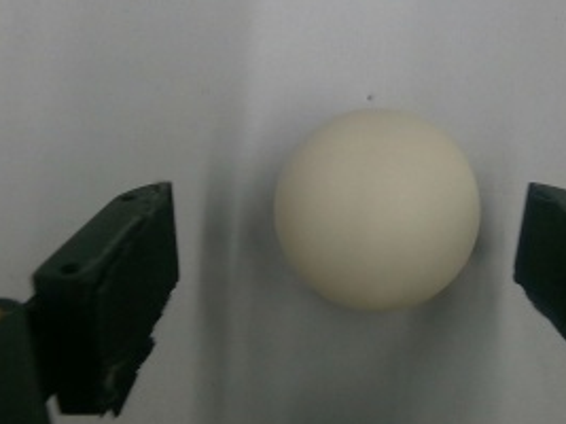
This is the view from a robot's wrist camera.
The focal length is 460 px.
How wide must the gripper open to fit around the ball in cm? Close to 3.9 cm.
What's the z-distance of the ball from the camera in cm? It's roughly 7.8 cm from the lens.
